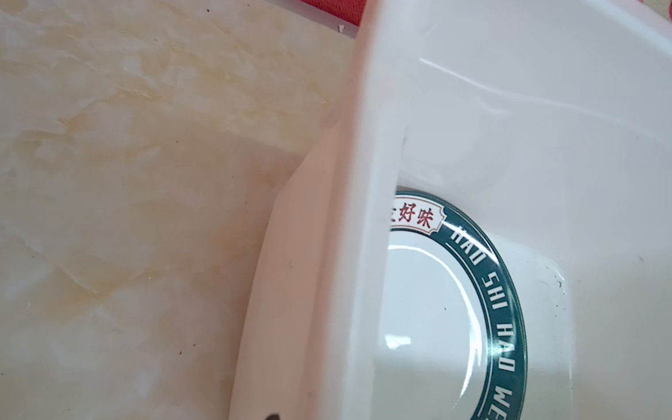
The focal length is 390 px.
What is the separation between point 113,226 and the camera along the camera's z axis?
0.750 ft

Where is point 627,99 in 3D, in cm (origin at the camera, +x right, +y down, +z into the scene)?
(12.2, -4.4, 17.0)

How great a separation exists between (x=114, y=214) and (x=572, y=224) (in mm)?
319

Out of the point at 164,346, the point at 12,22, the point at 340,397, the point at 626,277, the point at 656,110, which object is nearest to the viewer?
the point at 340,397

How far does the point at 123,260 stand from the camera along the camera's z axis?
225 mm

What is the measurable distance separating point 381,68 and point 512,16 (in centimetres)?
8.1

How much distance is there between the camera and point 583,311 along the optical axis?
1.127ft

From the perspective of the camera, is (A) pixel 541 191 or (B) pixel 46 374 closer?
(B) pixel 46 374

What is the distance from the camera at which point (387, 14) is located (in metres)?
0.09

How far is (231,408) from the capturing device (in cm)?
22.2

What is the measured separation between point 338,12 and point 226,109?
189 millimetres

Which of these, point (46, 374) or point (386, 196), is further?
point (46, 374)

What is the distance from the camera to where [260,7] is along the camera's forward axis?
0.34 m

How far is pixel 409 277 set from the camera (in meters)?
0.28

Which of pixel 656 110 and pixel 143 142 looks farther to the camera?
pixel 143 142

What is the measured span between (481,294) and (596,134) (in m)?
0.13

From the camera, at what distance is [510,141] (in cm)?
21.4

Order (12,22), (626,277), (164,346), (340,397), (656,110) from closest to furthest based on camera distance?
1. (340,397)
2. (656,110)
3. (164,346)
4. (12,22)
5. (626,277)

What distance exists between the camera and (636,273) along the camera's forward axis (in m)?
0.32

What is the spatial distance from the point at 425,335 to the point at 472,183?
0.10 metres

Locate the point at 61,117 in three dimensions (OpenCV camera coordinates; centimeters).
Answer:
(-17.5, -5.5, 23.6)

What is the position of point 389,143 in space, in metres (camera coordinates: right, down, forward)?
(0.010, -0.012, 0.079)

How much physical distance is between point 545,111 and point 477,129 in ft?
0.10
